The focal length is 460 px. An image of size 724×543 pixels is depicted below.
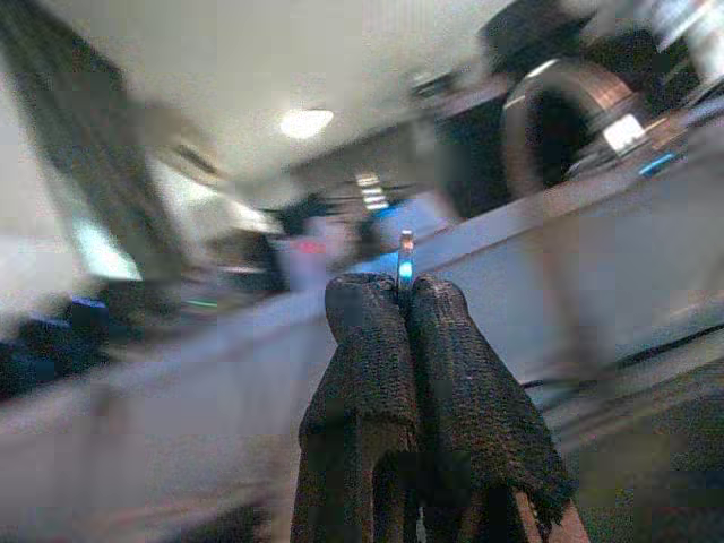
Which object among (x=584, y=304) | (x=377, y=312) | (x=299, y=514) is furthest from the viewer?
(x=584, y=304)

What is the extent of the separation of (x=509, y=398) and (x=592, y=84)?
11.63 inches

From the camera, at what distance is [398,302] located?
97 millimetres

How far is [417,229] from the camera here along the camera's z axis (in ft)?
1.714

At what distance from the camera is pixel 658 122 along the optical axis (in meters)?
0.267

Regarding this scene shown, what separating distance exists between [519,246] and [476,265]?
0.177 feet

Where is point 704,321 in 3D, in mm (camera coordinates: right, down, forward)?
(394, 54, 533)

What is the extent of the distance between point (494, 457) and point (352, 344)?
2.7cm

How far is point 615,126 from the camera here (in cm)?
27.8

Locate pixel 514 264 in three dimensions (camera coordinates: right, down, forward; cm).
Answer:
(17.1, -1.3, 53.1)

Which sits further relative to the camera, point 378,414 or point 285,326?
point 285,326

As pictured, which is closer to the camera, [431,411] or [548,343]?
[431,411]

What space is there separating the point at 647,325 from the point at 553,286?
125mm

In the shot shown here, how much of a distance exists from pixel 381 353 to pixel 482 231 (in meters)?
0.474

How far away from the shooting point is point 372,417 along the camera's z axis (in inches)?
2.38

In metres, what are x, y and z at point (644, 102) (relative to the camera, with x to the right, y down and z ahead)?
(0.169, -0.105, 0.276)

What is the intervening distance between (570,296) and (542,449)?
0.517 meters

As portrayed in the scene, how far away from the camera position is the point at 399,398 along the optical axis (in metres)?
0.062

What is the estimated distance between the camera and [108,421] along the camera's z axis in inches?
21.90

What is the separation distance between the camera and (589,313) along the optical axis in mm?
530

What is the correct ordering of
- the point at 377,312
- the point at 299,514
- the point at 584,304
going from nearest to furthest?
1. the point at 299,514
2. the point at 377,312
3. the point at 584,304

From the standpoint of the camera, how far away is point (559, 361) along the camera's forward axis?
53.4 cm

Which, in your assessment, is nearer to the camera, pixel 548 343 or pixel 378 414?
pixel 378 414
